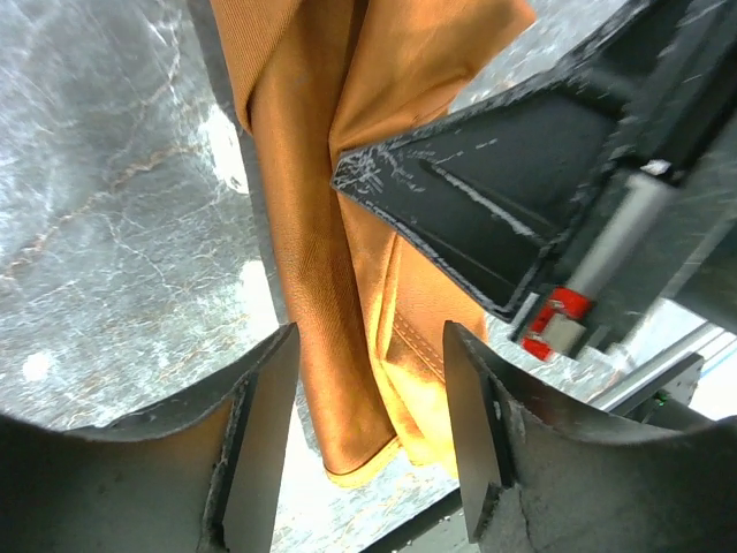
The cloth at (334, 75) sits 9.1 cm from the gripper's fingertips.
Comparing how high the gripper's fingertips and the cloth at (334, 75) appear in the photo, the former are lower.
